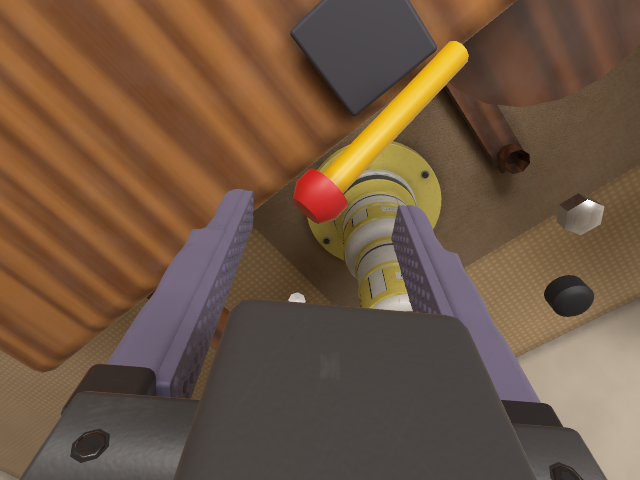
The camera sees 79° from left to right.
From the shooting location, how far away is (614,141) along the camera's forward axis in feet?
3.75

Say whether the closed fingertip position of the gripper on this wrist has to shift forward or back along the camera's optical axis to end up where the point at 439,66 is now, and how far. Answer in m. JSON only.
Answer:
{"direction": "forward", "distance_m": 0.103}

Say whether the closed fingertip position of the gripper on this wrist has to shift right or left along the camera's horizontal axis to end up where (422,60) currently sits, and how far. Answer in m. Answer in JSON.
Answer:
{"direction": "right", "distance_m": 0.085}

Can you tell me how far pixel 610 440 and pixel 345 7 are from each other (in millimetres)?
1475

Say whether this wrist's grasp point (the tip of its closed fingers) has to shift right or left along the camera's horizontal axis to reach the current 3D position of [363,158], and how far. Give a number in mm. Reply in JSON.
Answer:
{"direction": "right", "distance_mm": 27}

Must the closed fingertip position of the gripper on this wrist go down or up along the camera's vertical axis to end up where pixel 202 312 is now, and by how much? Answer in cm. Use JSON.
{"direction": "down", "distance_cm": 2.9}

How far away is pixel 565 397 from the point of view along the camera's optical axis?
1.36 m

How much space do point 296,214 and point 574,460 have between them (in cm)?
122.1

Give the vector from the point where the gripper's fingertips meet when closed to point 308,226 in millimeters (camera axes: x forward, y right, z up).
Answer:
(1122, -40, 34)

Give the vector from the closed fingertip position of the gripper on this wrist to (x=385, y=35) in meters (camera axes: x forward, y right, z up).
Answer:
(0.153, 0.052, 0.158)

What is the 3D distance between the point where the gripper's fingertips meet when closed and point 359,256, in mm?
751

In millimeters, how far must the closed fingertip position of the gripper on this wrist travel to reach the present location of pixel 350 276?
1232

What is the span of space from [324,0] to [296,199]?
0.575ft

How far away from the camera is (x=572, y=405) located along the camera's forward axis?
133.2cm

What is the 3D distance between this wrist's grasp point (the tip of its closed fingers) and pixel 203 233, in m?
0.06

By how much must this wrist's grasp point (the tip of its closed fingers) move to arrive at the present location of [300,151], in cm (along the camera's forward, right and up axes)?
(22.5, -2.2, 7.9)

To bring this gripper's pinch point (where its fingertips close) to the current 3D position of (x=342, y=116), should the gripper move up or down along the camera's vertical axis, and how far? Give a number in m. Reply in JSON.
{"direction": "up", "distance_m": 0.108}

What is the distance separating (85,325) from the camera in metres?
0.51

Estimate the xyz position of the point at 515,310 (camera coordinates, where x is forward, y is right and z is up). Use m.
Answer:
(1.471, 0.737, -0.266)

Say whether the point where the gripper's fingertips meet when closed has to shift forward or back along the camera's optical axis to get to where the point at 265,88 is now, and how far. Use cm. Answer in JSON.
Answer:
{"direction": "forward", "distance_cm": 19.6}
